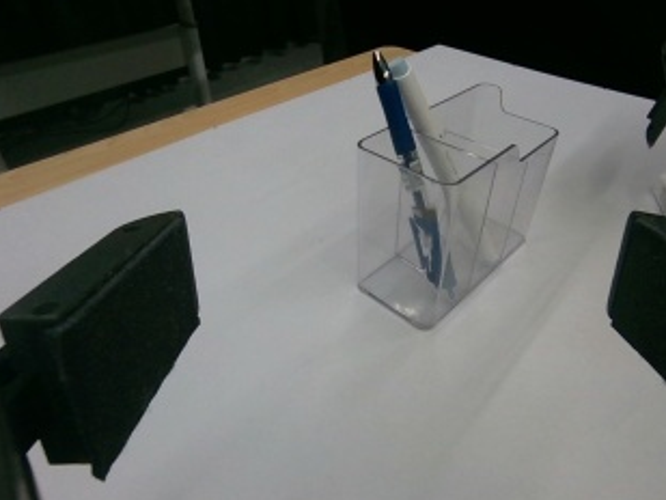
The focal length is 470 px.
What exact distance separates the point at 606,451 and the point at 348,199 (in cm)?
25.1

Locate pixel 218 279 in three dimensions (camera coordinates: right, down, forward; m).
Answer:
(-0.075, 0.019, 0.318)

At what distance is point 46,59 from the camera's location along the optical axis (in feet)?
4.98

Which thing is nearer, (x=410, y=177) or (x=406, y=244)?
(x=410, y=177)

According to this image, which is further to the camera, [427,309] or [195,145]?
[195,145]

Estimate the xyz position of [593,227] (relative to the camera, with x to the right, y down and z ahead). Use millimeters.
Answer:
(203, -18, 348)

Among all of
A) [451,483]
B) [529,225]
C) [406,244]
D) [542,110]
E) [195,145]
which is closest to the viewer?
[451,483]

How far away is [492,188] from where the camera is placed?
0.795 feet

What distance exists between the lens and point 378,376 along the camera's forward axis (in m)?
0.25

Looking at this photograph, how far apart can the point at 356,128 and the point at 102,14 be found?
78.56 inches

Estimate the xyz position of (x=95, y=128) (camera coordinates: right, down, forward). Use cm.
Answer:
(-96.9, -50.1, 199.6)

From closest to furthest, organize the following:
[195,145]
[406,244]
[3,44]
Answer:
[406,244]
[195,145]
[3,44]

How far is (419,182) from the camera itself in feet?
0.72

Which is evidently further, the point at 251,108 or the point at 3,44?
the point at 3,44

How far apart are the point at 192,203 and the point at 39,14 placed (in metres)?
1.96

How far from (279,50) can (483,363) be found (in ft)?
8.63

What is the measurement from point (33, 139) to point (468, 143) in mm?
2091

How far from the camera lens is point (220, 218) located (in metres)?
0.37

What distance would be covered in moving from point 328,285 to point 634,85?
2.297 feet

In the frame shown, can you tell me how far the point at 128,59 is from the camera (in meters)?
1.61

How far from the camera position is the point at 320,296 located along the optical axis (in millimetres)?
303

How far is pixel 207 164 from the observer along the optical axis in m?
0.43

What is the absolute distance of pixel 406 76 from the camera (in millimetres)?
246
